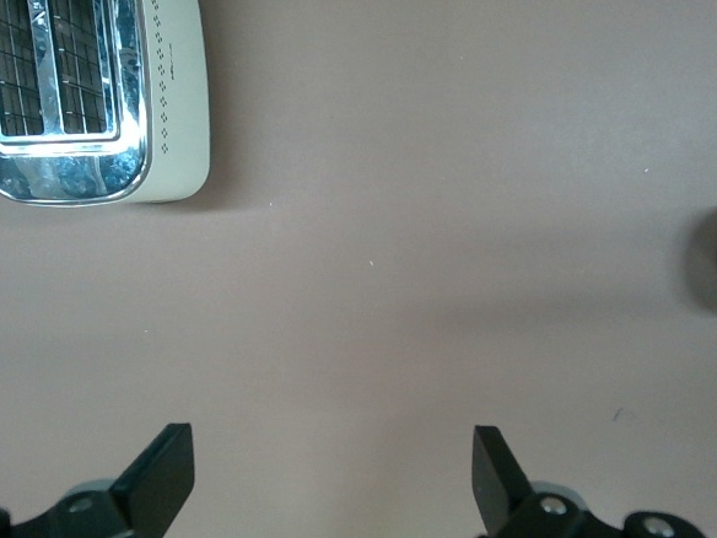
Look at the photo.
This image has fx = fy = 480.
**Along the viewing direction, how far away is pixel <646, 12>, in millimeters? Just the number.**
527

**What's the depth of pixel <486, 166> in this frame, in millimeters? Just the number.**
558

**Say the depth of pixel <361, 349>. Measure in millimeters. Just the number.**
598

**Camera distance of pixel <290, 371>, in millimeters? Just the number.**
605

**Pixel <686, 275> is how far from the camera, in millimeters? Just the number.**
574

